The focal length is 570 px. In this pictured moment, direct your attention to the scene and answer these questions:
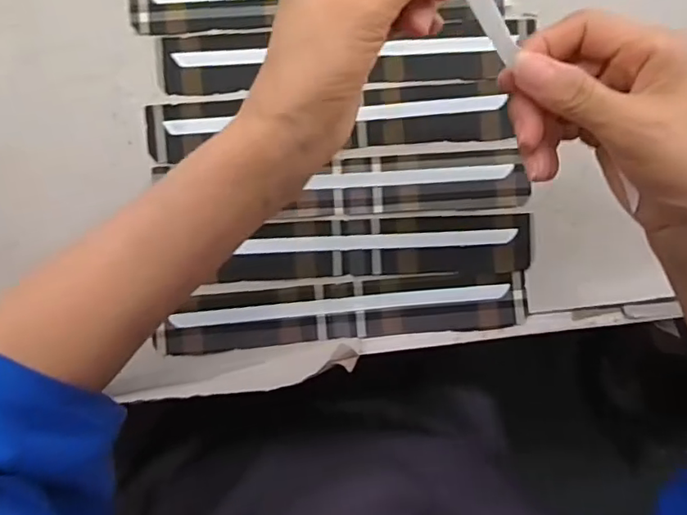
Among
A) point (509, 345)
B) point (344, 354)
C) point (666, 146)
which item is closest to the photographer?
point (666, 146)

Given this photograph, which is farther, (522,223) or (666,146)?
(522,223)

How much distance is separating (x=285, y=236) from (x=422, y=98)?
0.14 m

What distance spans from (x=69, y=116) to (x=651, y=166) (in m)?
0.36

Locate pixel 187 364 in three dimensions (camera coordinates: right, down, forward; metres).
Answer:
(-0.109, 0.075, 0.396)

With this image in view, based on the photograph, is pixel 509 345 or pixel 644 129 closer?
pixel 644 129

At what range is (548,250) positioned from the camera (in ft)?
1.34

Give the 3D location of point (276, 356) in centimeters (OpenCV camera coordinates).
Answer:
(-4.7, 6.9, 39.6)

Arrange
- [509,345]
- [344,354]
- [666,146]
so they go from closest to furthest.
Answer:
[666,146], [344,354], [509,345]

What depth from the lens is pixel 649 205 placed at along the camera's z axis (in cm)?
28.3

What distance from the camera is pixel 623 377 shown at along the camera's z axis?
36.83 inches

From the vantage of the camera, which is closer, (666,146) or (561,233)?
(666,146)

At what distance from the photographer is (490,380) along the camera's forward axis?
3.317 ft

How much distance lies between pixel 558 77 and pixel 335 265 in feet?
0.63

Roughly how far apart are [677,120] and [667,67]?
2.5 cm

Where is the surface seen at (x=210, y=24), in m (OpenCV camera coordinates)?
(-0.091, -0.160, 0.401)

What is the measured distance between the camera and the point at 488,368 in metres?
1.01

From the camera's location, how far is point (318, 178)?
1.320ft

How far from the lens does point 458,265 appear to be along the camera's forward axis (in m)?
0.41

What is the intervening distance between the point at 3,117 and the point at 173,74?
120mm

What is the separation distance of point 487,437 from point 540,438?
505mm

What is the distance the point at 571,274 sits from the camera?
406 mm

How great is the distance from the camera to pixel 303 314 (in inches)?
15.70
